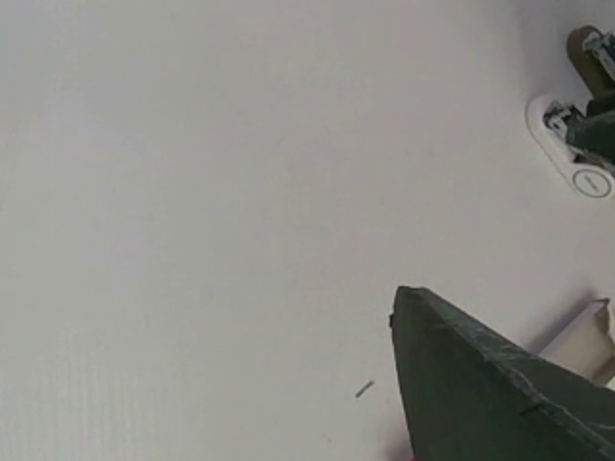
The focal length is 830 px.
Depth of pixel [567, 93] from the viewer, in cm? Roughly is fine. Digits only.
51

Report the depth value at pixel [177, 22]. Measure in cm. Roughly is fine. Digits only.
37

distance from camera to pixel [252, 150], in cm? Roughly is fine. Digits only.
38

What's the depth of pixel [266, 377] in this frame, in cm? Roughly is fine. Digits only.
37

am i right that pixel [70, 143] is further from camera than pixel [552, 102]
Nope.

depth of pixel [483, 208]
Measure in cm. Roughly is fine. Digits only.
46

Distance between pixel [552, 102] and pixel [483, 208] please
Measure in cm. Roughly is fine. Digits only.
8

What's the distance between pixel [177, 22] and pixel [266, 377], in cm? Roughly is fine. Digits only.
16

